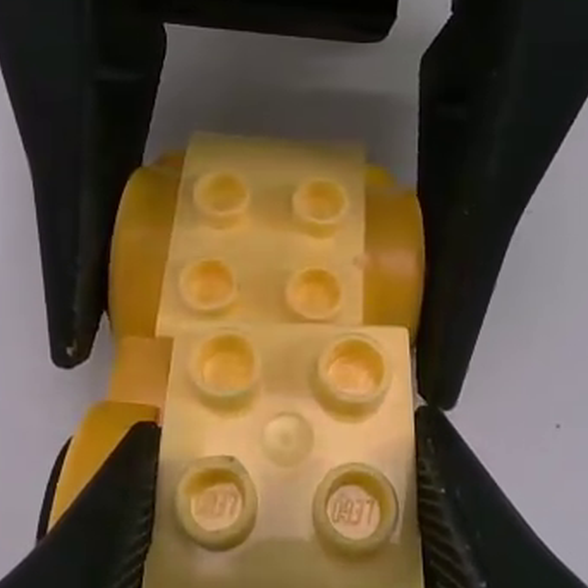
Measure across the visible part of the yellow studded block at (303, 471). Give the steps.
True size ≈ 3.1 cm
Endpoints: (159, 471), (413, 471)
Size in pixels = 413 - 159 = 254 px
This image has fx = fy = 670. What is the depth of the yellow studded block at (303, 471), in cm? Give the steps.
Depth = focal length × true size / size in pixels = 670 × 3.1 / 254 = 8.2 cm
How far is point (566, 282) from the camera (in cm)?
14.9
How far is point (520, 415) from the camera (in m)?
0.135
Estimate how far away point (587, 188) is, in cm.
16.1
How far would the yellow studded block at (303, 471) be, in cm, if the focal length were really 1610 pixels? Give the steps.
Depth = focal length × true size / size in pixels = 1610 × 3.1 / 254 = 19.6 cm
